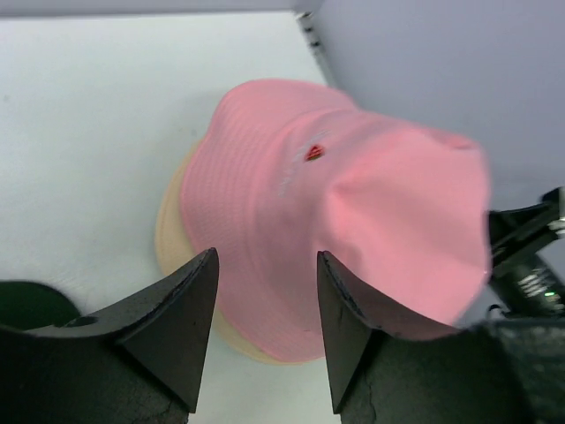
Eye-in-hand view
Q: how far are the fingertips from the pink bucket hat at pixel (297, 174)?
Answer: 7.5 centimeters.
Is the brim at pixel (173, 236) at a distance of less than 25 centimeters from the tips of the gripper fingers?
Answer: Yes.
